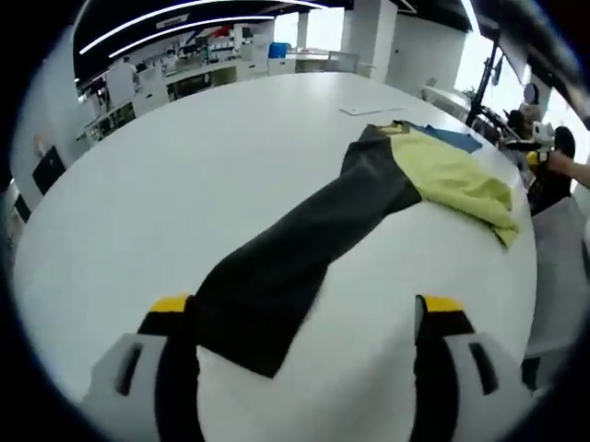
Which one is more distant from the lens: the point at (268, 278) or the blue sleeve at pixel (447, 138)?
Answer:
The blue sleeve at pixel (447, 138) is the more distant one.
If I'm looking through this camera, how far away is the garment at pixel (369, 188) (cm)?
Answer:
It's roughly 23.8 centimeters from the lens.
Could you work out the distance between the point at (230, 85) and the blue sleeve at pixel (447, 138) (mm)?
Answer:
Approximately 839 millimeters.
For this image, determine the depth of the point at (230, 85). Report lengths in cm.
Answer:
That's 65.0 centimeters.
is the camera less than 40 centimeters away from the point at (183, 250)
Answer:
yes
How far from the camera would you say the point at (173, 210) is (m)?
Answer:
0.207 meters.
